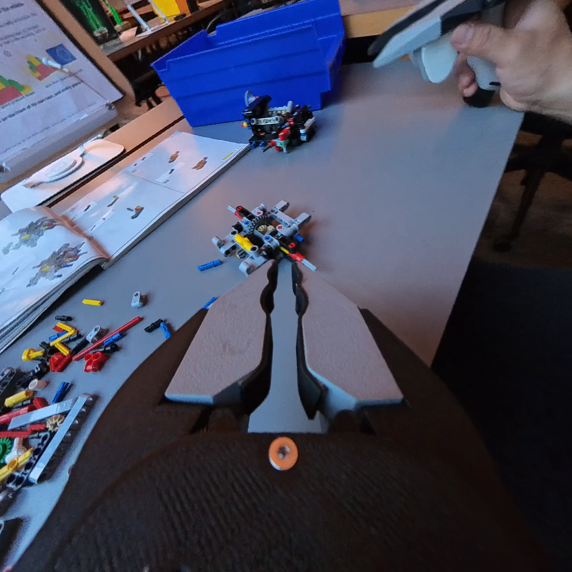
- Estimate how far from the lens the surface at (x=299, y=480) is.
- From the lens, the surface at (x=299, y=480) is about 46 mm away.
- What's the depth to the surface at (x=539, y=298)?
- The surface at (x=539, y=298) sits 174 mm from the camera.
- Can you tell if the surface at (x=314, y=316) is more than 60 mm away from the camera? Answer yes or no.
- yes
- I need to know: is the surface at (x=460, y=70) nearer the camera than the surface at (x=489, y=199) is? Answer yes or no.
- no
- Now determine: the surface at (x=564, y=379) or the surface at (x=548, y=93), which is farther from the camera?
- Of the surface at (x=564, y=379) and the surface at (x=548, y=93), the one farther from the camera is the surface at (x=548, y=93).
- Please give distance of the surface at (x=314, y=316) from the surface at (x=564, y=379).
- The distance of the surface at (x=314, y=316) from the surface at (x=564, y=379) is about 172 mm.
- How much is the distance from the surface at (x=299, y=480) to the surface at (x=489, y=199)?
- The distance of the surface at (x=299, y=480) from the surface at (x=489, y=199) is about 279 mm.
